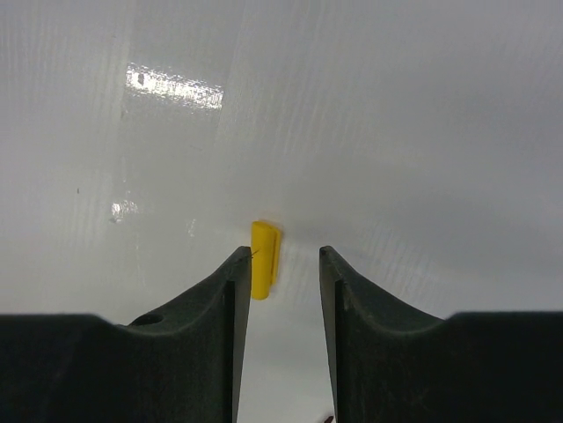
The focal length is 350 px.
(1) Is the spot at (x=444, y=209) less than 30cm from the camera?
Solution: yep
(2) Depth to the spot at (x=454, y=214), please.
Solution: 16.8cm
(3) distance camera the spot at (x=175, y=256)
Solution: 18.8cm
